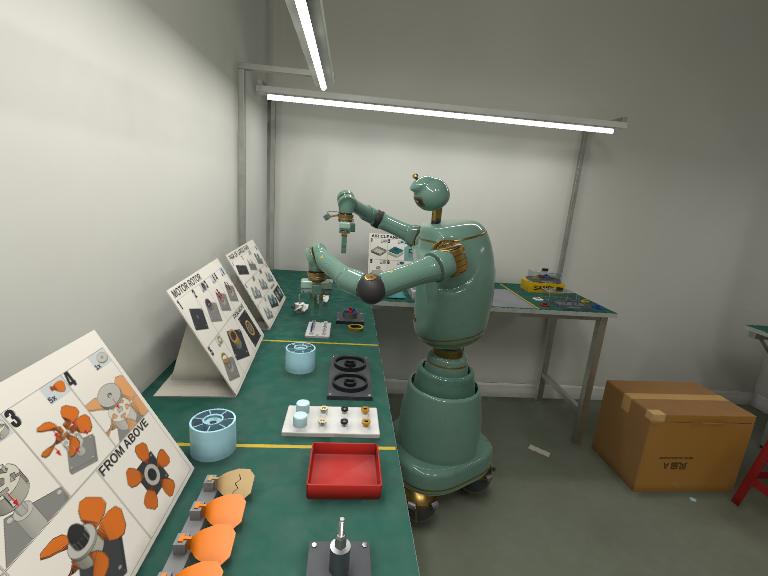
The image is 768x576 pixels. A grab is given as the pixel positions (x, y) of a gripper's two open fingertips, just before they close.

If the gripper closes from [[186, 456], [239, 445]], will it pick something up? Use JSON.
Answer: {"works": false, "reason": "slips"}

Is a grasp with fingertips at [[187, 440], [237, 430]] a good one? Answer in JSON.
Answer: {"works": true}

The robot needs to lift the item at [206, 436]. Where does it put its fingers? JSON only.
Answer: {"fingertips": [[187, 437], [237, 429]]}

